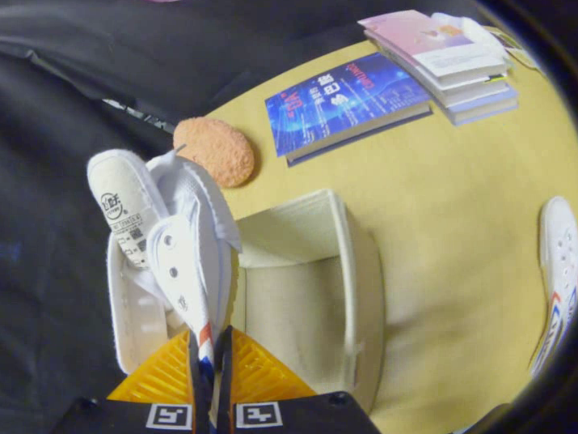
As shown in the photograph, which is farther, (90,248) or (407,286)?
(90,248)

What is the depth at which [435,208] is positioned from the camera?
0.942 ft

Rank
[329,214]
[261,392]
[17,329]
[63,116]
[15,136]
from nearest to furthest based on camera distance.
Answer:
[261,392] < [329,214] < [17,329] < [15,136] < [63,116]

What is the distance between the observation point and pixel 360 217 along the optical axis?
338mm

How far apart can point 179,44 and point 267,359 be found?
701 millimetres

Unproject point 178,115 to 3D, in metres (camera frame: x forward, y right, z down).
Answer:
(0.689, -0.308, -0.356)

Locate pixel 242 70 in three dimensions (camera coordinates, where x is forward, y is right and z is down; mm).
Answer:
(588, -90, -437)

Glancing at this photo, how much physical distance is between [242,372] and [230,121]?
0.602m

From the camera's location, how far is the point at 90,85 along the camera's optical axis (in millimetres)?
488

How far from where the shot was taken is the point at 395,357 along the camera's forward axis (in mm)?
242

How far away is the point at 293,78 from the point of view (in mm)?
520

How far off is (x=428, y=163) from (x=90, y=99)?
790 millimetres

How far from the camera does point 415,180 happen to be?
0.312m

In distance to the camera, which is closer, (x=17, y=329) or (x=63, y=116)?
(x=17, y=329)

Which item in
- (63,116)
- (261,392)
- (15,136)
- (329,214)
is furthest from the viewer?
(63,116)

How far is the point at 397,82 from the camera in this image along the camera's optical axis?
1.081 feet

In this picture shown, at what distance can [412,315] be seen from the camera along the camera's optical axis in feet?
0.840

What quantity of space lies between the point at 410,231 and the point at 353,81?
0.280 metres

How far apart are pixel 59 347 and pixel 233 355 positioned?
0.538 meters

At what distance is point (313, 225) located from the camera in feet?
0.719

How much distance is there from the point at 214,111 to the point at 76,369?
2.679 feet

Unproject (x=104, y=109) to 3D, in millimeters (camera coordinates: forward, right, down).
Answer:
(550, -481, -362)

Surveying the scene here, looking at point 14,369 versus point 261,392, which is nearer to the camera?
point 261,392
